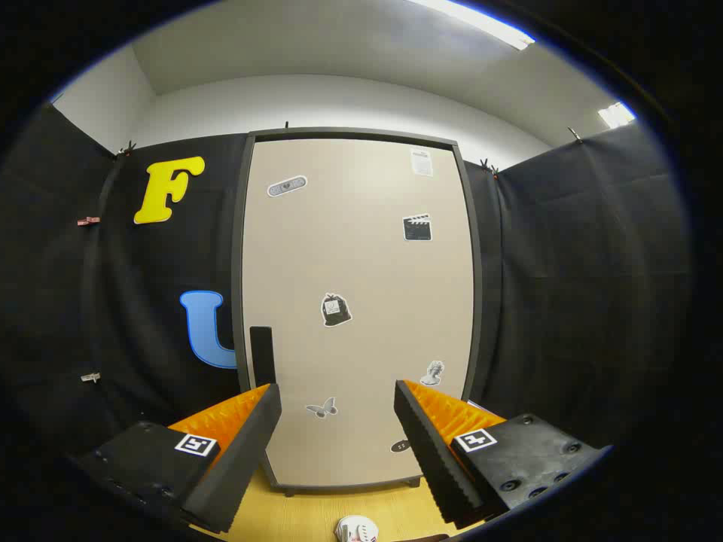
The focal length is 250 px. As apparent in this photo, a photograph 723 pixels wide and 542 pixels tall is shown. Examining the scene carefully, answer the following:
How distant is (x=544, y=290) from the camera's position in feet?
2.706

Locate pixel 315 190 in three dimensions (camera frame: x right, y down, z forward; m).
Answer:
(-0.063, -0.133, 0.331)

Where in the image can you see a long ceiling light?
(474, 19)

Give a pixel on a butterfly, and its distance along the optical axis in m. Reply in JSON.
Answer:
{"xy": [324, 409], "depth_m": 0.305}

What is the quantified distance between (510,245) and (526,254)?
102 mm

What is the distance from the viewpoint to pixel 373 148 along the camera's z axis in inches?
13.83

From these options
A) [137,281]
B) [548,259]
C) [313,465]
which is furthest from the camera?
[548,259]

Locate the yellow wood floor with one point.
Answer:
(315, 516)

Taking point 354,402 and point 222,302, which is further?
point 222,302

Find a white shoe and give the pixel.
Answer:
[357, 530]

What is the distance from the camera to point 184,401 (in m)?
0.578

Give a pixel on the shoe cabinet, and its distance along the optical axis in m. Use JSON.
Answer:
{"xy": [357, 301], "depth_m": 0.325}

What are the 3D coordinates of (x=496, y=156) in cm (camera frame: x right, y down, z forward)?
(81.7, -77.4, 115.4)

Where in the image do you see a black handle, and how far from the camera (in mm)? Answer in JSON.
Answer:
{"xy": [262, 355], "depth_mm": 299}

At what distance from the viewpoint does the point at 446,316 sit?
1.119 ft

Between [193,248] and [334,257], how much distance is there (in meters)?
0.612

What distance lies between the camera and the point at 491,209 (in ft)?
3.431

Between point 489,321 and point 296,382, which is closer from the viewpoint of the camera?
point 296,382

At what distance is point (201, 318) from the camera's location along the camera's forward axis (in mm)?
636

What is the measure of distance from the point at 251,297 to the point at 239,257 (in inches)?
2.63

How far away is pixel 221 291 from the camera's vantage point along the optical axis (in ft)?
2.229

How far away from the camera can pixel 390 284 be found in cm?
33.3

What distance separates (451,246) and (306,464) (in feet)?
1.587
